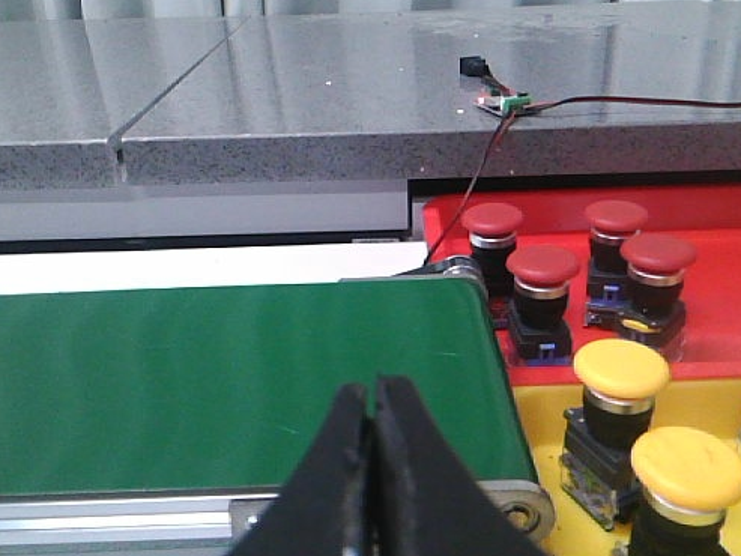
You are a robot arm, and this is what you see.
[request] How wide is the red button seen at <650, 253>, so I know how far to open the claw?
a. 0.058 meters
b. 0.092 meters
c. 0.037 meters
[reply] c
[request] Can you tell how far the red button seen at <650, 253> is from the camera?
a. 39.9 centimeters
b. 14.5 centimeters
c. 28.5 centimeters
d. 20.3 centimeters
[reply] a
